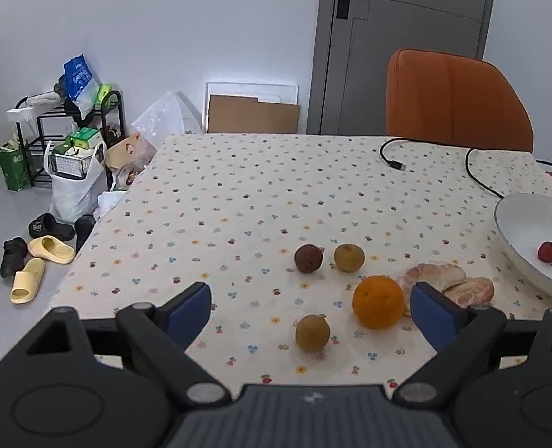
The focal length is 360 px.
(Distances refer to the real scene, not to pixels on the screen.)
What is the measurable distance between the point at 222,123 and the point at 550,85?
1.514 metres

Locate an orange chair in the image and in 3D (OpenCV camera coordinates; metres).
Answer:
(458,101), at (0.427, -0.288, 0.744)

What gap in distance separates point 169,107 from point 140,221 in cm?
136.8

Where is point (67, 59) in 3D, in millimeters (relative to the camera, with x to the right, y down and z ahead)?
(-1175, -874, 1608)

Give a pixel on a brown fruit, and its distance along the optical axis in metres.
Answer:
(313,332), 0.252 metres

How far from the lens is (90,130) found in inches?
61.14

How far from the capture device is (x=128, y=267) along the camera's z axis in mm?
323

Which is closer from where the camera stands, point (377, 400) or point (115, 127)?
point (377, 400)

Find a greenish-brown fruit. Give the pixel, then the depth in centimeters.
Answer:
[348,257], 32.3 centimeters

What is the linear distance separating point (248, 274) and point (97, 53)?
6.037 feet

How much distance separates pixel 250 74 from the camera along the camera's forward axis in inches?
66.54

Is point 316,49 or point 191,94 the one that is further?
point 191,94

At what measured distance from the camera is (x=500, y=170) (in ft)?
1.757

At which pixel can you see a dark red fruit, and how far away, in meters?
[308, 257], 0.322 meters

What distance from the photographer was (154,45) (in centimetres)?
159.6

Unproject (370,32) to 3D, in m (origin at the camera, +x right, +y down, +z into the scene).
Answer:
(0.441, -0.920, 1.529)

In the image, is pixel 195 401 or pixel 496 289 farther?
pixel 496 289

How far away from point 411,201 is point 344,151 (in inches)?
6.35

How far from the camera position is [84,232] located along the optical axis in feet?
4.924

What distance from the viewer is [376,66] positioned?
1.625 meters

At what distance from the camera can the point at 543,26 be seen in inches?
40.04

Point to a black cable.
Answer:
(468, 170)
